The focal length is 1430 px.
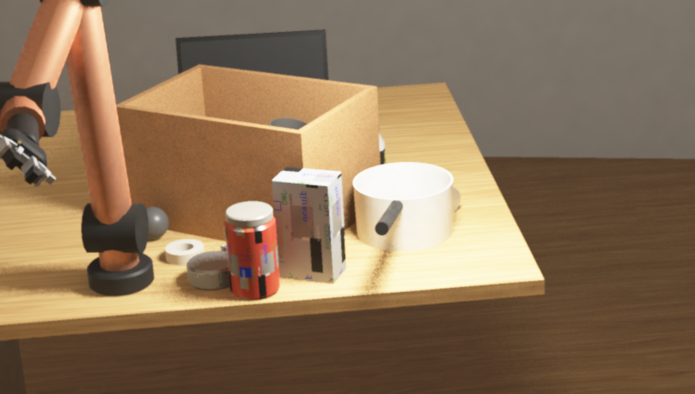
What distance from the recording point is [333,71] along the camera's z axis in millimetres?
4874

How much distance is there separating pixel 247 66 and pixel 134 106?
491 millimetres

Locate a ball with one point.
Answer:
[156,222]

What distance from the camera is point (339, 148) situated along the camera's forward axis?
95.74 inches

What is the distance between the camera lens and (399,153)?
2.831m

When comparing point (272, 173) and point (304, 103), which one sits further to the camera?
point (304, 103)

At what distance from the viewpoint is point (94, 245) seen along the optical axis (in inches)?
89.64

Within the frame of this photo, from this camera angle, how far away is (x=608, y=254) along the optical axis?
4.129 metres

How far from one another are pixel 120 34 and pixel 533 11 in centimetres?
141.6

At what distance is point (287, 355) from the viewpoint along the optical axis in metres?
3.663

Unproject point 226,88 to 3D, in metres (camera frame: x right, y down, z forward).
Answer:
(-0.225, -0.202, 2.668)

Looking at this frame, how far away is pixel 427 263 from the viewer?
2.349m

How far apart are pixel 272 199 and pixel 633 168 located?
8.459ft

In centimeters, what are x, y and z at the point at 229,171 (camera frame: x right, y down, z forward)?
(-20.0, -4.4, 241.3)

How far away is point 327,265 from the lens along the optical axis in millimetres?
2286

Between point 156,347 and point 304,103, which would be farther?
point 156,347

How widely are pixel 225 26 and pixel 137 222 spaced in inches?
105.42

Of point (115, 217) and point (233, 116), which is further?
point (233, 116)
